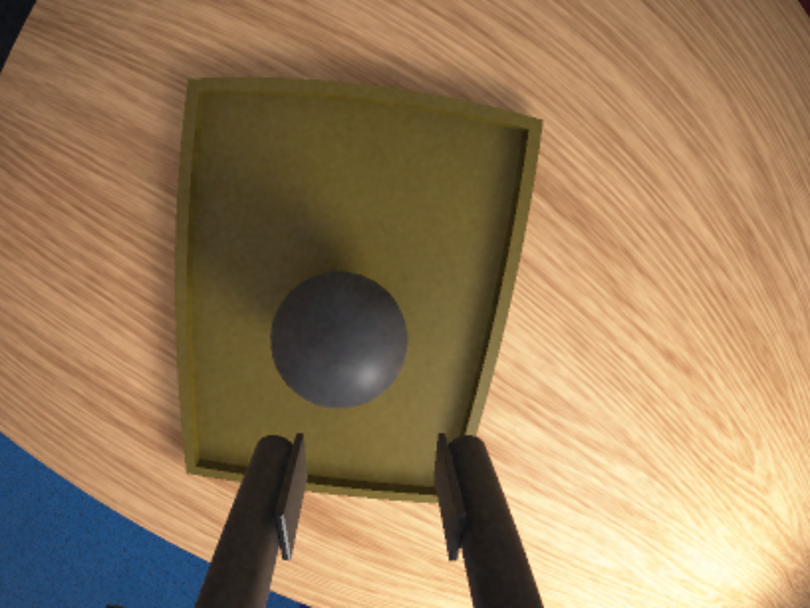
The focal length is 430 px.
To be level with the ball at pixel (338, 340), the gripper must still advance 0.07 m.
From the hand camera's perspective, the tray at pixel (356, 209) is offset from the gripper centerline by 0.06 m up.
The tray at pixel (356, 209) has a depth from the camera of 0.22 m.
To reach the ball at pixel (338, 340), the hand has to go left.
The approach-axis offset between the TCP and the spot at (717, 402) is 0.15 m.
